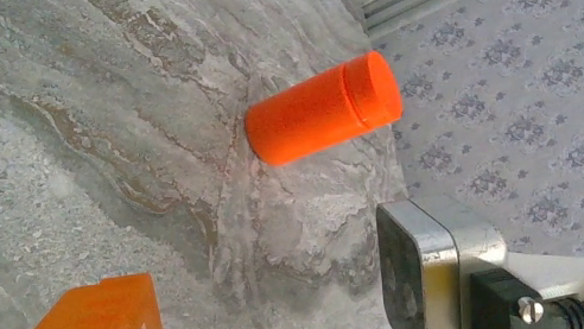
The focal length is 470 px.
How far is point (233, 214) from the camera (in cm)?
32.1
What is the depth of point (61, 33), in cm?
24.0
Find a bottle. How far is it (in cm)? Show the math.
Location: (324, 108)
Opposite edges: (248, 143), (395, 81)
Apparent size = √((395 - 248)² + (143 - 81)²) = 160 px
Actual size ≈ 11.9 cm
Distance = focal length · actual size / apparent size = 470 · 11.9 / 160 = 35.0 cm
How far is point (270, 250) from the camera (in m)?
0.35
